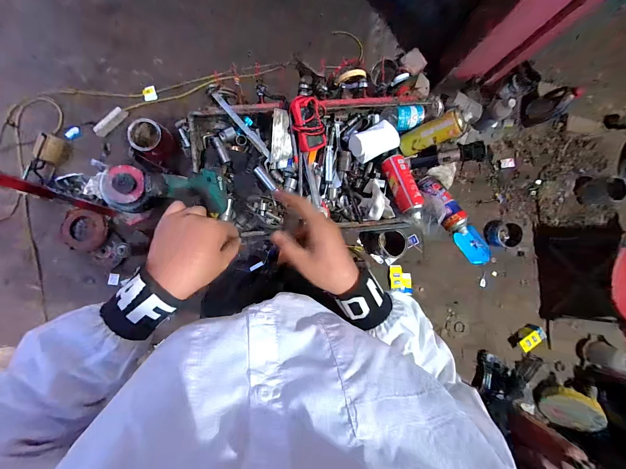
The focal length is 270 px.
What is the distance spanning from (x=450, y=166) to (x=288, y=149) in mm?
455

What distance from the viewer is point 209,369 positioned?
0.763ft

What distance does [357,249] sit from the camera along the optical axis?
4.907ft

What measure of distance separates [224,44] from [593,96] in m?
2.285

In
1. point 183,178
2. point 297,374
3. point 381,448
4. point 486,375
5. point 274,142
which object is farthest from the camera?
point 486,375

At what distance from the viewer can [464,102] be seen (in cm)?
143.7

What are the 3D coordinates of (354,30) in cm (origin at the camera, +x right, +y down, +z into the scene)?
(25.1, -124.7, 162.3)

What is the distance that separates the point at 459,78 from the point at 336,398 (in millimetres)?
1643

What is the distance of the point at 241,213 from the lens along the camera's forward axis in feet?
2.474

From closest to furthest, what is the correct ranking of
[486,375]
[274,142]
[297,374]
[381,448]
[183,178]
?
[381,448] < [297,374] < [183,178] < [274,142] < [486,375]

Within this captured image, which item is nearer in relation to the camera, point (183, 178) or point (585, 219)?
point (183, 178)

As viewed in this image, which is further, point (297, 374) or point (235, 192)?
point (235, 192)

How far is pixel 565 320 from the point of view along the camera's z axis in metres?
1.718

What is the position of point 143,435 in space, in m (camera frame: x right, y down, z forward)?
(-0.120, 0.142, 0.188)

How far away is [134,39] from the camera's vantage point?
5.018 feet

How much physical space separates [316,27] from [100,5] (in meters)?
1.249

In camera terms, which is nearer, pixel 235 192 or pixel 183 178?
pixel 183 178

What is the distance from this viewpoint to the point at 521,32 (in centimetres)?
112.4

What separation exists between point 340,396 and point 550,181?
1.981 metres

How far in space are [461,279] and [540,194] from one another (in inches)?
26.97

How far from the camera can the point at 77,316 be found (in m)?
0.253

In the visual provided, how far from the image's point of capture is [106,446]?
0.181 metres

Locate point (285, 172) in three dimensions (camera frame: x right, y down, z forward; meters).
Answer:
(-0.079, -0.180, 0.766)
